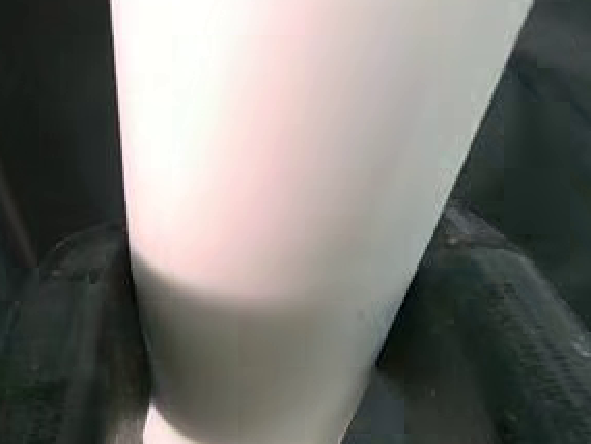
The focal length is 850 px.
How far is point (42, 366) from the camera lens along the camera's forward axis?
65 millimetres

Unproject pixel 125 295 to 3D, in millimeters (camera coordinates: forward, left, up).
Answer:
(78, 16, -7)

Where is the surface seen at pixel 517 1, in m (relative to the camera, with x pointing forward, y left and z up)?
(0.060, -0.015, 0.016)

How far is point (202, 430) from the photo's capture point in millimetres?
92

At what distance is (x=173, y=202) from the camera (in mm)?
68

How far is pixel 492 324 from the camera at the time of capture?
0.073 metres

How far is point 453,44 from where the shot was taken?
0.196 feet

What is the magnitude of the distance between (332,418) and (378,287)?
0.078 ft

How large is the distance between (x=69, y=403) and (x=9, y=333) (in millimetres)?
10

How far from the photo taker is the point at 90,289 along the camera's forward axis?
0.073 m

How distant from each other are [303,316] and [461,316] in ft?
0.044

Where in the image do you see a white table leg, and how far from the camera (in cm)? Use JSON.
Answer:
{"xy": [341, 11], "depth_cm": 5.6}

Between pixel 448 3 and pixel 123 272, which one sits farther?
pixel 123 272

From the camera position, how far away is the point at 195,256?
0.071 metres

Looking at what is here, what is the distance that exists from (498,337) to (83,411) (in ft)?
0.110

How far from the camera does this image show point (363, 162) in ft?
0.208
